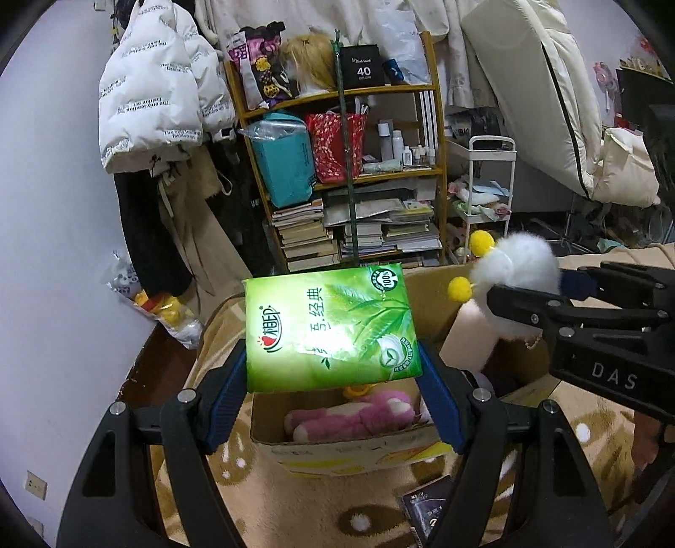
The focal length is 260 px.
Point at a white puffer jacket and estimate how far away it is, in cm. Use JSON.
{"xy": [163, 90], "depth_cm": 39.5}
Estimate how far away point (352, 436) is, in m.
0.168
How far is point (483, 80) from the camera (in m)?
0.722
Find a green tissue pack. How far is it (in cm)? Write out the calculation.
Location: (333, 328)
Edges: (246, 338), (411, 320)
Size in pixels = sqrt((411 - 246)^2 + (338 - 320)^2) = 166 px
True size: about 6.8 cm
Distance = focal length * true size / size in pixels = 260 * 6.8 / 166 = 10.7 cm
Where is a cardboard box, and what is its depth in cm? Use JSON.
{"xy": [434, 312], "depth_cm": 26.1}
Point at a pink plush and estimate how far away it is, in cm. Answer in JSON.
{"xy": [383, 412], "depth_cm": 17.8}
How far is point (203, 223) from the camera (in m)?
0.814
